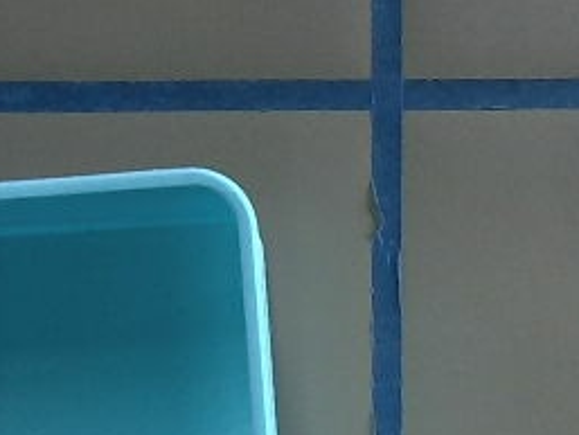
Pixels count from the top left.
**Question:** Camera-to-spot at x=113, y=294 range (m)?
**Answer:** Roughly 0.354 m from the viewpoint.

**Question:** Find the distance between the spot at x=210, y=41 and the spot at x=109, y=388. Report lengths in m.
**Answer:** Looks like 0.121 m.

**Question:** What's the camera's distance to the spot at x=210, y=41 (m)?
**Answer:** Somewhere near 0.355 m.

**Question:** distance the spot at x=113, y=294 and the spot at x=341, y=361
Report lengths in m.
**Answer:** I'd say 0.079 m.

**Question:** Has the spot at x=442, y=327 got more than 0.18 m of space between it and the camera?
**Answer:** yes

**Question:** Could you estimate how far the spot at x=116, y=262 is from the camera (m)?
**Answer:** Estimated at 0.354 m.

